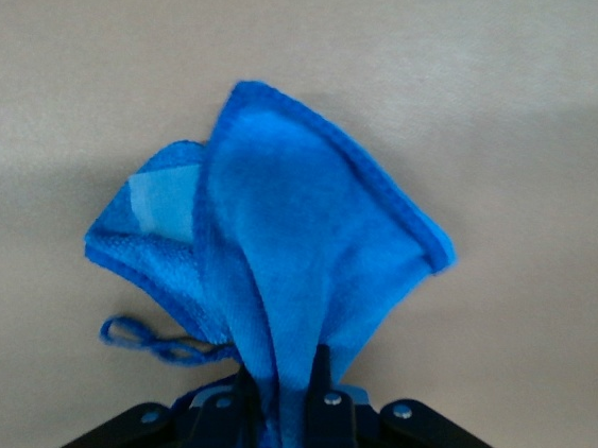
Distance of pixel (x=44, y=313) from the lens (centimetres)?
Approx. 17 cm
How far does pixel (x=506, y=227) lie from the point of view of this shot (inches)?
Approx. 6 in
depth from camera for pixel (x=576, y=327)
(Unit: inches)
Approx. 6 in
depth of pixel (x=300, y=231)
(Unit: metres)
Approx. 0.14 m
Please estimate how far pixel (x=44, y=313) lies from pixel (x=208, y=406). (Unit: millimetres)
Approx. 91 mm
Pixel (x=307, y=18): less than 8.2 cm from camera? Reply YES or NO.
NO
